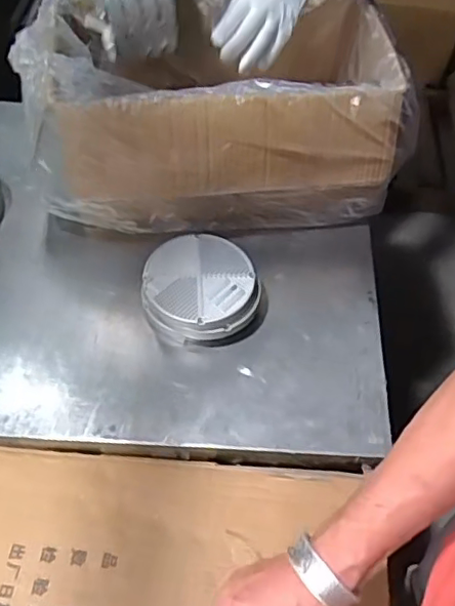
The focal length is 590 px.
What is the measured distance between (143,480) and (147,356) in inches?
5.97

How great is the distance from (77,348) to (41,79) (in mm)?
318

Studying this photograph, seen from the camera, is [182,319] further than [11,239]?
No

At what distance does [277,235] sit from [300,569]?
0.519 meters

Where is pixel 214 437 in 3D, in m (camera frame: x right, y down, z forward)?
(-0.014, 0.155, 0.677)

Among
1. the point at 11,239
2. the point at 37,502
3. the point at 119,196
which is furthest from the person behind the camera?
the point at 11,239

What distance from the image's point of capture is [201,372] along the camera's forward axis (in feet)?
2.392

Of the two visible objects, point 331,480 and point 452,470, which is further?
point 331,480

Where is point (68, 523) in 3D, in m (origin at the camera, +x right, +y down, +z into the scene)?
(-0.173, 0.240, 0.643)

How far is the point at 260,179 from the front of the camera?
76.3 centimetres

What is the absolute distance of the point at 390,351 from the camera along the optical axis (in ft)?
6.858

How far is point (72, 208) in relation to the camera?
783 millimetres

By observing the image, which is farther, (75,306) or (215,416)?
(75,306)

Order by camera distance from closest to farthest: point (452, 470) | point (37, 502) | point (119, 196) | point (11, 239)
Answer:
point (452, 470), point (37, 502), point (119, 196), point (11, 239)

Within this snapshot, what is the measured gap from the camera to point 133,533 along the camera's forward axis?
2.096ft

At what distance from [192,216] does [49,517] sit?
1.383 feet

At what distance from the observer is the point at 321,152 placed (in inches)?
29.44

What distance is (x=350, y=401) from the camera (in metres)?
0.697

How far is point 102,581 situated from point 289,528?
204mm

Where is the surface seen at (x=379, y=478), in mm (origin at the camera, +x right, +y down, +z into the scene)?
(111, 128, 422)

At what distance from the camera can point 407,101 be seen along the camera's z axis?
2.368 ft

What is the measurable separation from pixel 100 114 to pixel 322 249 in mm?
359

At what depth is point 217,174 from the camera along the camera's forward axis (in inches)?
29.28
